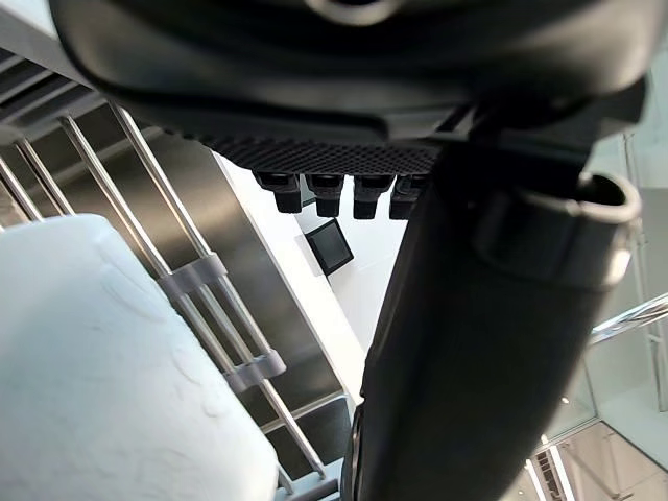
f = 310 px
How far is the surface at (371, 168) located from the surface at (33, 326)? Approximately 89 mm
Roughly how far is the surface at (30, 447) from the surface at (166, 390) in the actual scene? Approximately 32 mm
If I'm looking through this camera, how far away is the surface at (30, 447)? Approximately 63 mm
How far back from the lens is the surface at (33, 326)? Approximately 70 mm
